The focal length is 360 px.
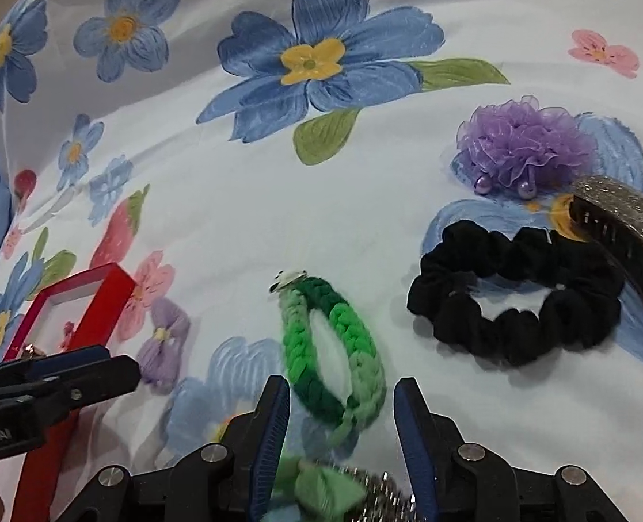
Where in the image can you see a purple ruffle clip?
(521,142)

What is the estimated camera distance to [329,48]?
353mm

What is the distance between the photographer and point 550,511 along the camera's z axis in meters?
0.053

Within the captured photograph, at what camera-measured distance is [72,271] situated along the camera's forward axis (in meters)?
0.380

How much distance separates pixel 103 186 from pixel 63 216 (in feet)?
0.380

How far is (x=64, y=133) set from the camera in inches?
19.35

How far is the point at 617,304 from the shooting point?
0.096 metres

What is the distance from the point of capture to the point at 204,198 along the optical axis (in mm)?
285

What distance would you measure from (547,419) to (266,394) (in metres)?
0.100

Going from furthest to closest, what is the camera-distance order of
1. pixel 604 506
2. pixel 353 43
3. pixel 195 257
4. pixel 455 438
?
pixel 353 43 → pixel 195 257 → pixel 455 438 → pixel 604 506

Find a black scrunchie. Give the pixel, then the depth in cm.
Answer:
(509, 294), 12.9 cm

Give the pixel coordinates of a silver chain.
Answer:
[388,517]

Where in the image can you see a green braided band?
(331, 354)

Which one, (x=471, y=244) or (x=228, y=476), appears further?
(x=471, y=244)

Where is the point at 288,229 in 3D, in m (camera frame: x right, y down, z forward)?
(-0.020, -0.020, 0.219)

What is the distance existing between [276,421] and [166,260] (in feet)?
0.663

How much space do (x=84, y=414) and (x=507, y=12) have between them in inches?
21.29

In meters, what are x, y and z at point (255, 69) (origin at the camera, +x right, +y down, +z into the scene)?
(-0.083, -0.238, 0.388)

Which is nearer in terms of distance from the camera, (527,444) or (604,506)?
(604,506)

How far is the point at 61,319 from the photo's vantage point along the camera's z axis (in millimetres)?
304

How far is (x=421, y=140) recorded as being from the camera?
0.740 ft
